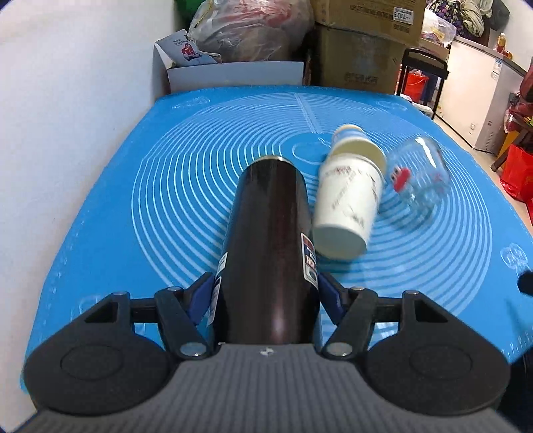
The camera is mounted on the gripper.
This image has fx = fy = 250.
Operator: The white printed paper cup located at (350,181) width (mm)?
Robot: Around 54 mm
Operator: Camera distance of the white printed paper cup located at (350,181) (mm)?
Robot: Around 206 mm
